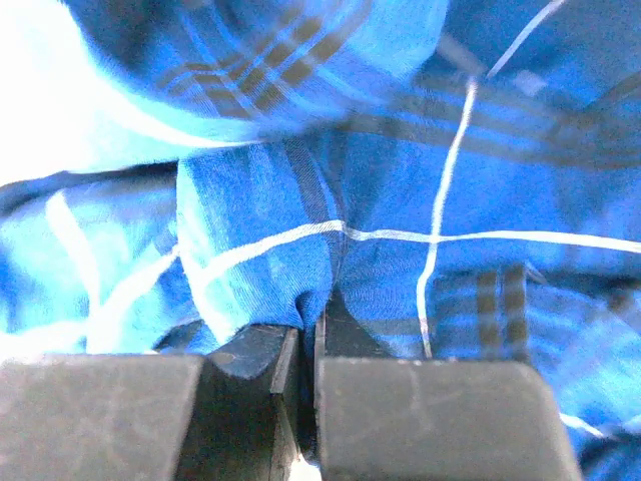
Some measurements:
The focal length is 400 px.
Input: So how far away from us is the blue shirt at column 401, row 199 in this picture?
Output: Roughly 14.0 cm from the viewpoint.
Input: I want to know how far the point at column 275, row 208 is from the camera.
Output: Roughly 11.1 cm.
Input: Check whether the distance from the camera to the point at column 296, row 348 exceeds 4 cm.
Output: Yep
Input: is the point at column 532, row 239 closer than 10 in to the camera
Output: Yep
